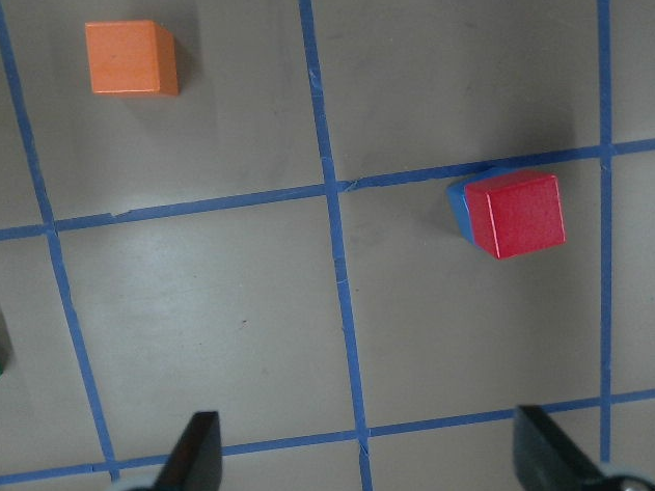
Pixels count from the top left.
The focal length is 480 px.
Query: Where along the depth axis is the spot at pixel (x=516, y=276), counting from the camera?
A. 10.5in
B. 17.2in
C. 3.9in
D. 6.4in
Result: B. 17.2in
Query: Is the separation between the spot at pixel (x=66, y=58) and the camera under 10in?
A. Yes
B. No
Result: B. No
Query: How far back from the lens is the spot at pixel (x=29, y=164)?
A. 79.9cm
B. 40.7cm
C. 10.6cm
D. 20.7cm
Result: B. 40.7cm
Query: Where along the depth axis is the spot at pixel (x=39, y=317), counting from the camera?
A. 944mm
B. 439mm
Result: B. 439mm
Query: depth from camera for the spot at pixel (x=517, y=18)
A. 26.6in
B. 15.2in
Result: B. 15.2in
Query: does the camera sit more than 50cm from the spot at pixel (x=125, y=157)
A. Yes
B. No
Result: B. No
